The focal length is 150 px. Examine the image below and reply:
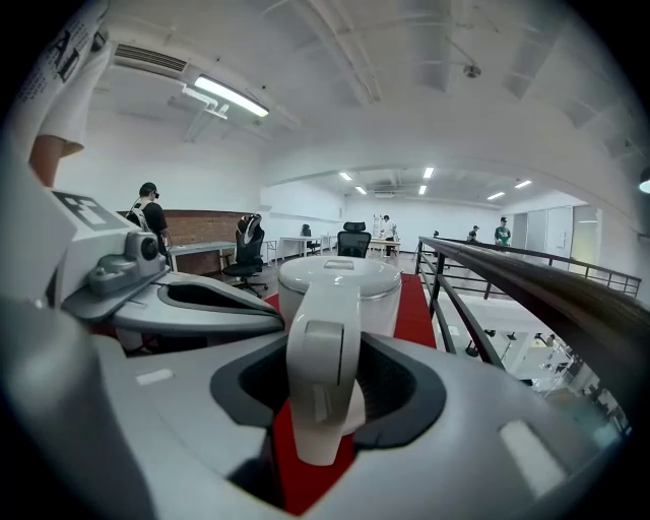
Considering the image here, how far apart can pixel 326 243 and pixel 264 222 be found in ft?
9.414

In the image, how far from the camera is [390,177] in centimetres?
470.3

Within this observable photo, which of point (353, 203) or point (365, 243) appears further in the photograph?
point (353, 203)

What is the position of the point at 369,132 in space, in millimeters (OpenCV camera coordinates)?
(640, -1964, 1951)

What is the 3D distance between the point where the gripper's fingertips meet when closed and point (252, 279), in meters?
2.866

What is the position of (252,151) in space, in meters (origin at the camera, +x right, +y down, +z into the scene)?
(-1.711, -2.397, 2.829)

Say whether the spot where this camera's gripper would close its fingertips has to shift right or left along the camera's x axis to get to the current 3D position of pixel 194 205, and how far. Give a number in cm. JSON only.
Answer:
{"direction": "left", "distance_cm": 237.7}

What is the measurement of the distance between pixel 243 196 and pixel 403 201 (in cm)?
512.5

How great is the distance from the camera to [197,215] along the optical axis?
2268 mm

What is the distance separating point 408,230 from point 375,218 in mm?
1310

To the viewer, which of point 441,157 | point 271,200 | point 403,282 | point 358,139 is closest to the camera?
point 403,282

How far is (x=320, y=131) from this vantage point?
2.309m

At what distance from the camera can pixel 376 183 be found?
523.5 centimetres

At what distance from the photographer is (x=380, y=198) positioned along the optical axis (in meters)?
5.323

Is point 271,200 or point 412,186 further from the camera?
point 412,186

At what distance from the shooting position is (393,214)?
210.04 inches

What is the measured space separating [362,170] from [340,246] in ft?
4.339

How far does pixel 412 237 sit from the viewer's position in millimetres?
5170

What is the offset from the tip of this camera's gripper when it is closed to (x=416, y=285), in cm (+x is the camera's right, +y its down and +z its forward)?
(46.7, 9.2, 61.6)

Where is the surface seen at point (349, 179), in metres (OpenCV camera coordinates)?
(0.671, -2.444, 4.404)

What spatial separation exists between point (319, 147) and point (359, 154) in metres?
0.784

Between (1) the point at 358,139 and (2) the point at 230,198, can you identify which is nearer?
(1) the point at 358,139

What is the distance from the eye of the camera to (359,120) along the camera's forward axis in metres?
1.966

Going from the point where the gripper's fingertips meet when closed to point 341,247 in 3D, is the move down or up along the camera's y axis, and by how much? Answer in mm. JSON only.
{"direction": "up", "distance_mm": 205}

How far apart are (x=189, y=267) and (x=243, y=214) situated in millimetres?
1580

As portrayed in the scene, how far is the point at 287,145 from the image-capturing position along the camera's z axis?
2683 mm

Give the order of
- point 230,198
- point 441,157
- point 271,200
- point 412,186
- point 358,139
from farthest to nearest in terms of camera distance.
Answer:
point 412,186 → point 271,200 → point 230,198 → point 358,139 → point 441,157
